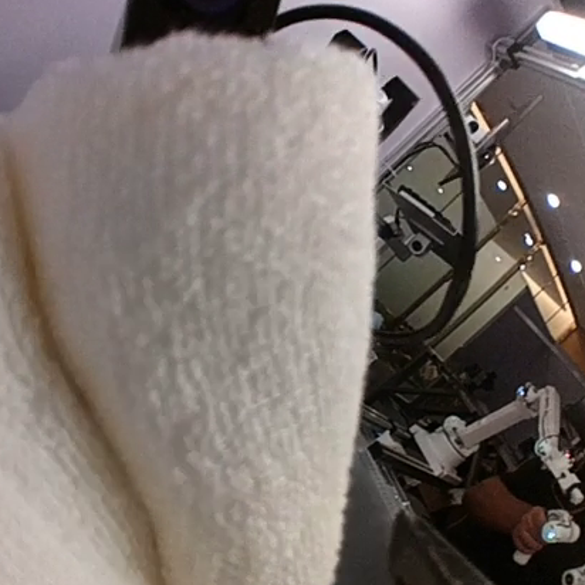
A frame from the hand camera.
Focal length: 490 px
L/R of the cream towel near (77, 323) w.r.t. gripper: Left.
